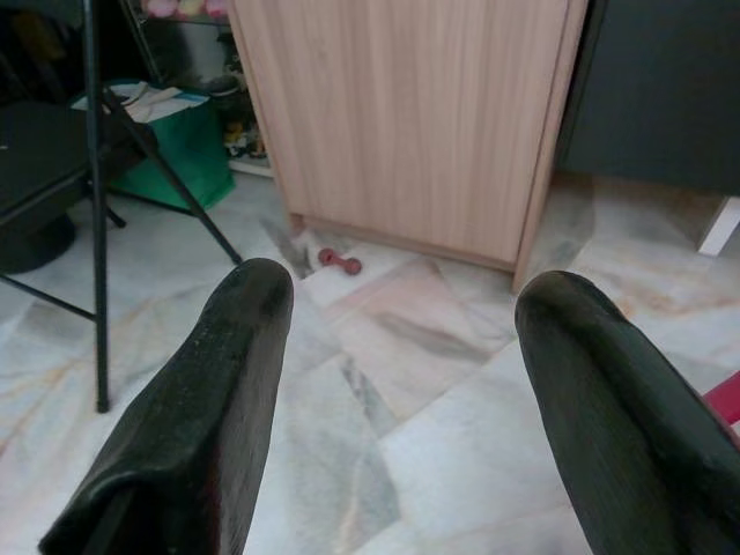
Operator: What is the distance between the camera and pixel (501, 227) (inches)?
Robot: 34.9 in.
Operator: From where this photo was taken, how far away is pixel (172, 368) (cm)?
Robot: 6.5 cm.
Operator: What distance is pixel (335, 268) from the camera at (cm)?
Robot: 108.9 cm.
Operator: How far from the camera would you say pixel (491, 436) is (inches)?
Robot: 31.1 in.
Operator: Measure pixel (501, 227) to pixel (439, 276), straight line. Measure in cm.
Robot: 20.5 cm.
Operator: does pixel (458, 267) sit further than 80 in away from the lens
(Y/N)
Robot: N.
